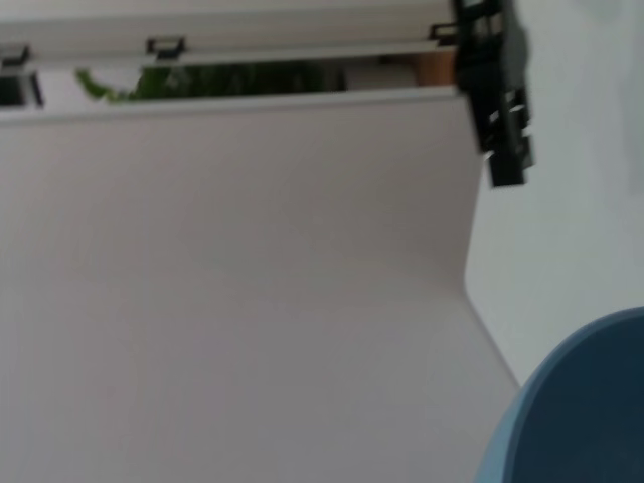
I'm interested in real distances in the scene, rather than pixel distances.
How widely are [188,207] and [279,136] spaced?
298 millimetres

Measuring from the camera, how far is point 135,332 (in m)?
0.707

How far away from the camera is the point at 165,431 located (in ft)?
1.930

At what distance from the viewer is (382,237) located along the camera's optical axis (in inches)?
34.40

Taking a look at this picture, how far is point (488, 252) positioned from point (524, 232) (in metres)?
0.093

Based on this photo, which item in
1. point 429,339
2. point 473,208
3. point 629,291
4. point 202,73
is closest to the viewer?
point 629,291

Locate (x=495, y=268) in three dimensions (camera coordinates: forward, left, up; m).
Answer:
(0.666, -0.195, -0.026)

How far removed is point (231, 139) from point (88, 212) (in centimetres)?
33.0

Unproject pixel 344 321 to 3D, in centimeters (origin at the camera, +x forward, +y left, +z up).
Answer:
(72.3, -3.5, -9.1)

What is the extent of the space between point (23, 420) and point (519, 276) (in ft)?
1.653

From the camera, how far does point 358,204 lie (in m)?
0.953

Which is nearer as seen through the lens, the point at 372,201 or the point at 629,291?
the point at 629,291

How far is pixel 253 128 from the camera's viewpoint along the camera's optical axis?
3.949 feet

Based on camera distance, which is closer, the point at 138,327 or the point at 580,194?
the point at 580,194

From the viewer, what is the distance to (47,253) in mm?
842

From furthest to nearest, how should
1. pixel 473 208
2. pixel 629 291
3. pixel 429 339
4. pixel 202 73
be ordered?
pixel 202 73
pixel 473 208
pixel 429 339
pixel 629 291

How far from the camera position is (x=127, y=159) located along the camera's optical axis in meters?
1.085

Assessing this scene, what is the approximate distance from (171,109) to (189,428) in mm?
828

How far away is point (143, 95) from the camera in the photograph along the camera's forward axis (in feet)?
8.455

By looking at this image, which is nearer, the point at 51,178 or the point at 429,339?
the point at 429,339

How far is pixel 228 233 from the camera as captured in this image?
2.894ft

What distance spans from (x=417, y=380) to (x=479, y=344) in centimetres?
9.6

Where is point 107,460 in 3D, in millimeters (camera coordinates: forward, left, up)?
(561, 189, -196)
